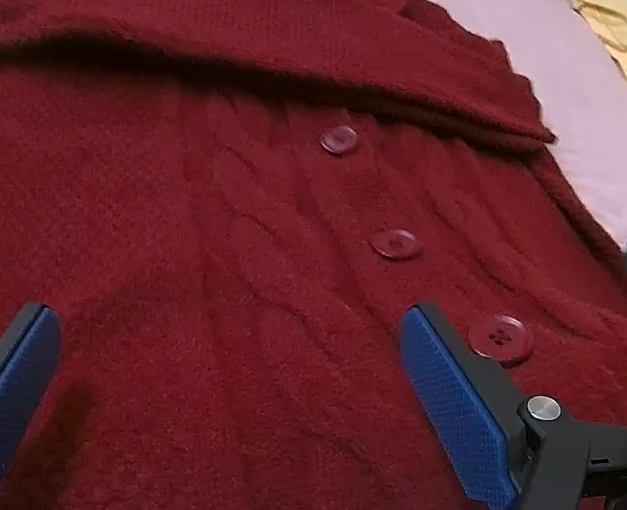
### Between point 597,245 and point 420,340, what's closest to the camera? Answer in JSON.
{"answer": "point 420,340"}

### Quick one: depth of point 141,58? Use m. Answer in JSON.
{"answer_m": 0.237}

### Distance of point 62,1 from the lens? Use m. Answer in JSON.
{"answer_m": 0.215}

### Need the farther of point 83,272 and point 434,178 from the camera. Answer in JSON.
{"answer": "point 434,178"}

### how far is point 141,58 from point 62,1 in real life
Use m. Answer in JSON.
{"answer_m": 0.059}

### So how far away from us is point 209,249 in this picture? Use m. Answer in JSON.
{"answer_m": 0.198}

